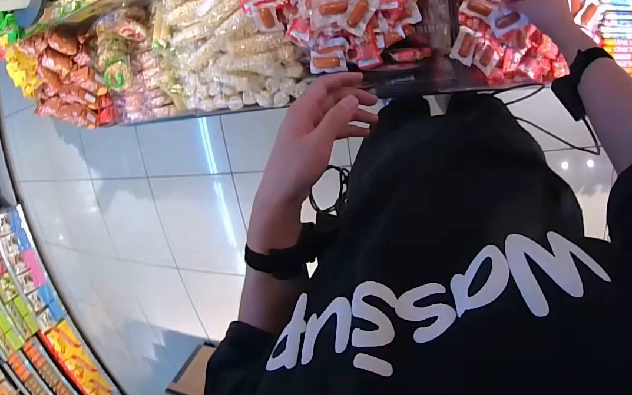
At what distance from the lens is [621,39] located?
0.473m

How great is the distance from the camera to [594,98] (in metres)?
0.339

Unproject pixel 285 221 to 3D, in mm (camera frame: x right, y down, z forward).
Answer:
(-30, 24, 361)

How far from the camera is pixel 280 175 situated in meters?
0.336

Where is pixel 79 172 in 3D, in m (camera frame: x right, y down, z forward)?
(-1.633, -0.099, 2.095)

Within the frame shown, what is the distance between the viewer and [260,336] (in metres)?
0.368

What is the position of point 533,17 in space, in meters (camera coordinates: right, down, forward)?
(0.322, -0.266, 0.424)

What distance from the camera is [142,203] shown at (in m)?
2.049

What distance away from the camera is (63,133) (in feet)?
6.470

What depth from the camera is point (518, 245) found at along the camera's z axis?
231 mm

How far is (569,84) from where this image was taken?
38.9cm

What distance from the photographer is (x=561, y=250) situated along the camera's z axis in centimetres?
21.4
